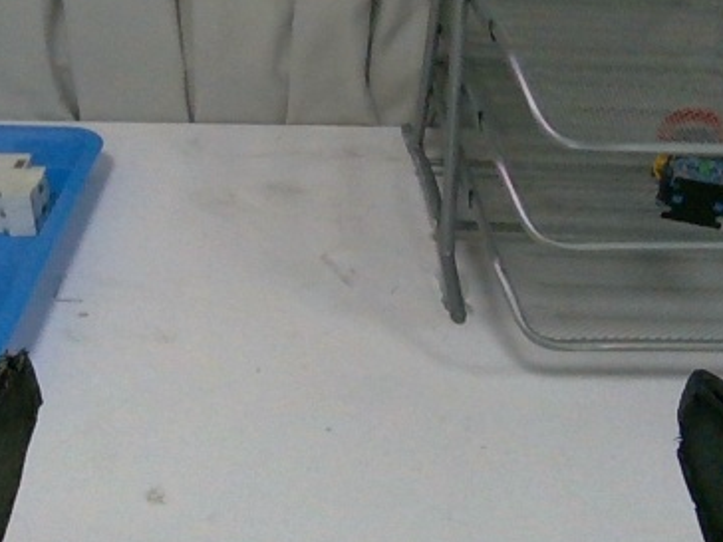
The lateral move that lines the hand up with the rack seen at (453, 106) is 10 centimeters to the right.
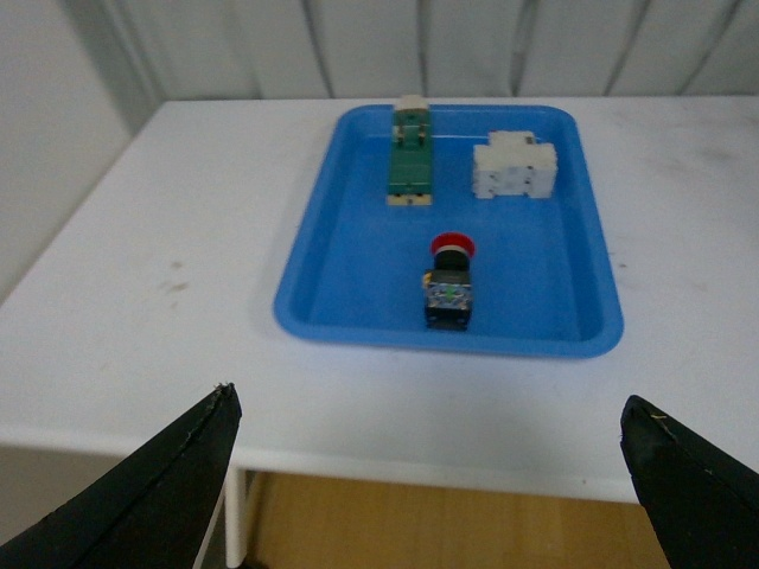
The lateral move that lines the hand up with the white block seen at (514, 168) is 12 centimeters to the right.
